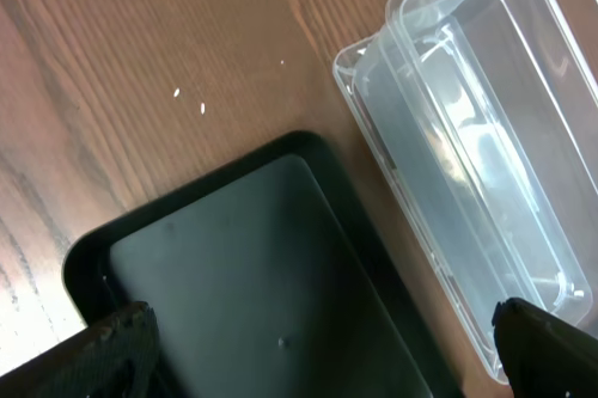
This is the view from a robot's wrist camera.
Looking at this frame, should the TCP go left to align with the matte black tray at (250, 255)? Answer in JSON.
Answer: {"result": true}
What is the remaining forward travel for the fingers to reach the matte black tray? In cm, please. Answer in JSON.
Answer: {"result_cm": 16.8}
